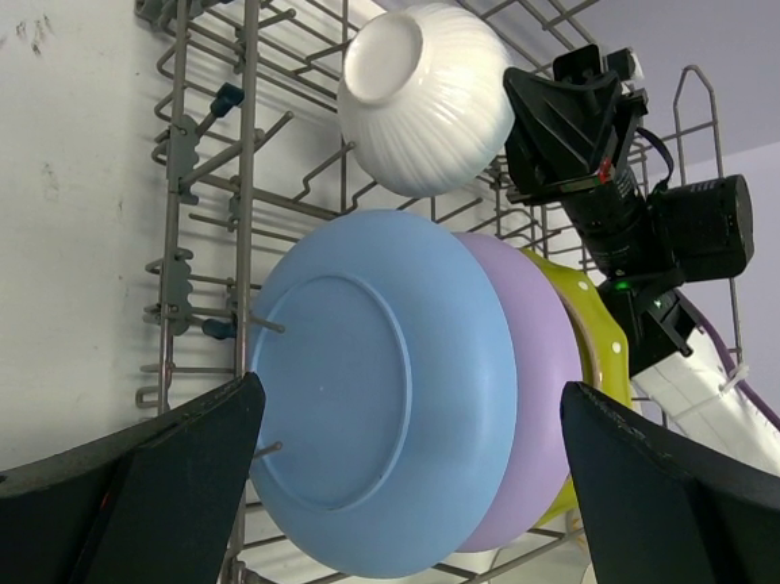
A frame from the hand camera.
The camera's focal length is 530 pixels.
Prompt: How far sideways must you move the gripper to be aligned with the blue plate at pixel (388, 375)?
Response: left by 1.4 centimeters

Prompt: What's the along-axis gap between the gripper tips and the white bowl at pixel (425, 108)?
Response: about 19.8 centimeters

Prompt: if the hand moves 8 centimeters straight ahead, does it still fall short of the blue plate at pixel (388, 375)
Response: nope

